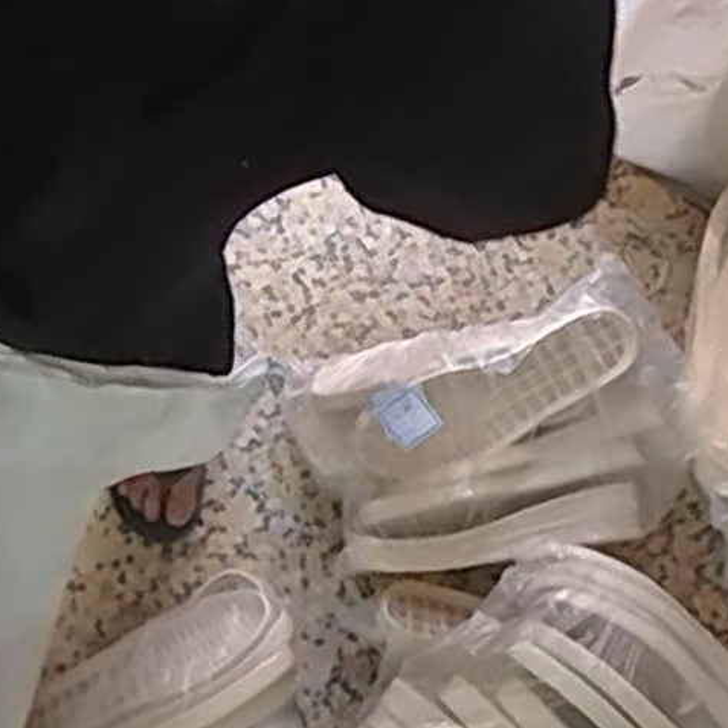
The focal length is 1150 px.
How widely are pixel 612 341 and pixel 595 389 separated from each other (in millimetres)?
53

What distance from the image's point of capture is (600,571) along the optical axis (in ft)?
3.620

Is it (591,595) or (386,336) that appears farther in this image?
(386,336)

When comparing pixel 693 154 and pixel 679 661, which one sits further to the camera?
pixel 693 154

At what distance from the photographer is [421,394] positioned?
114.1 centimetres

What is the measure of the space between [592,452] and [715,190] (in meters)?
0.342

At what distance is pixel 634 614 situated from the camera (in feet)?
3.531

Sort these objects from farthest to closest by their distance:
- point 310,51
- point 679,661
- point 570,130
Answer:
point 679,661, point 570,130, point 310,51

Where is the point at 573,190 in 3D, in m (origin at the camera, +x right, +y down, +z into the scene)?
(0.133, -0.111, 0.745)

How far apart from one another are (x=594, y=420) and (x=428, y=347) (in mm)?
182

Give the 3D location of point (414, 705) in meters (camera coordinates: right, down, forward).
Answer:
(0.045, 0.310, 1.048)

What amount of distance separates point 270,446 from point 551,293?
35.4 cm

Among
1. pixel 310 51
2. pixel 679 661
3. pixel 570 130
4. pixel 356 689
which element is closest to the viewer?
pixel 310 51

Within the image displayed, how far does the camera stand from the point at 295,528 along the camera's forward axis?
4.018ft

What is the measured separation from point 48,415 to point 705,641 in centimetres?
66.2

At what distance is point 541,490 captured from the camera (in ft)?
3.763

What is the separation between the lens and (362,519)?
1136 millimetres

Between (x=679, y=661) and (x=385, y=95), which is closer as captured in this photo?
(x=385, y=95)

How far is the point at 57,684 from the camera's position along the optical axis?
116.4cm

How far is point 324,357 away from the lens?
1.259 m

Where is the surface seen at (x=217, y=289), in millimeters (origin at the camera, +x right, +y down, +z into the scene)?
(-129, -66, 1006)

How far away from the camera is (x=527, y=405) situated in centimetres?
115.5

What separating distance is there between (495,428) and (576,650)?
0.231m
